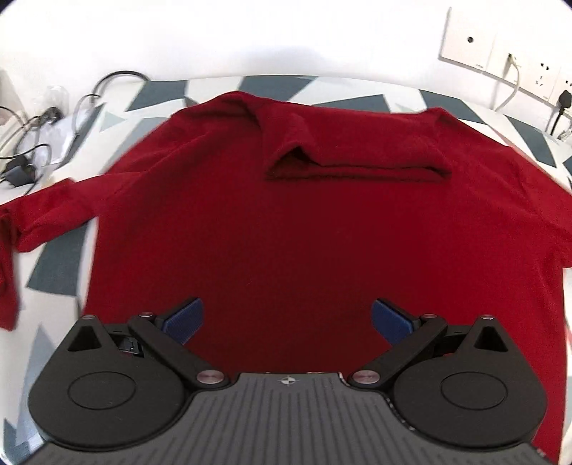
Of the spot at [142, 86] and the table located at [57, 265], the one in front from the camera's view is the table located at [57, 265].
In this photo, of the spot at [62, 209] and the spot at [413, 293], the more distant one is the spot at [62, 209].
The distance between the camera and the red sweater located at [286, 222] comes out to 20.4 centimeters.
Of the spot at [213, 183] and the spot at [201, 388], the camera is farther from the spot at [213, 183].
Of the two, the spot at [141, 255] and the spot at [193, 162], the one nearest the camera is the spot at [141, 255].
The estimated distance from the table located at [57, 265] to the red sweater located at [286, 222] is 23.5 centimeters.
